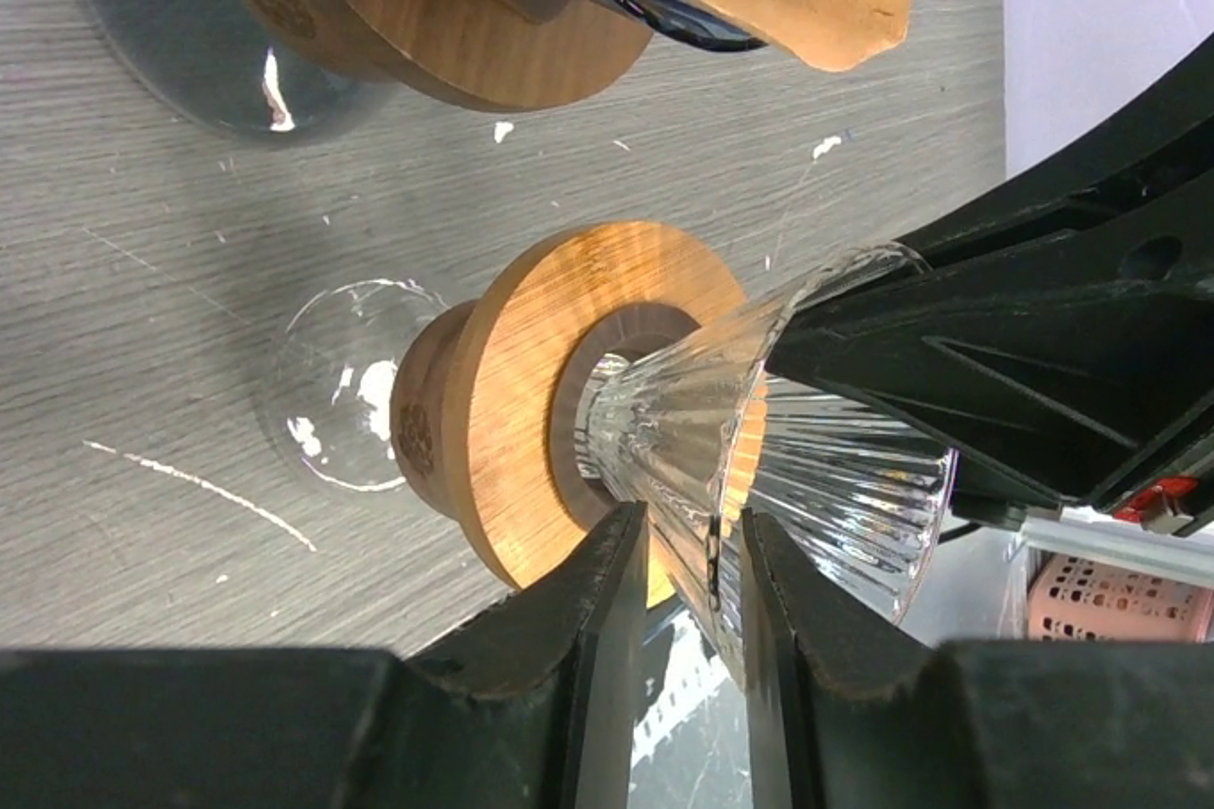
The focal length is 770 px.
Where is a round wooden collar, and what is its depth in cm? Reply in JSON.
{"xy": [502, 63], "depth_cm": 15.4}
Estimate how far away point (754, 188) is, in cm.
43.6
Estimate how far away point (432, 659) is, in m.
0.074
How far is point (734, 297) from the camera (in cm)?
21.2
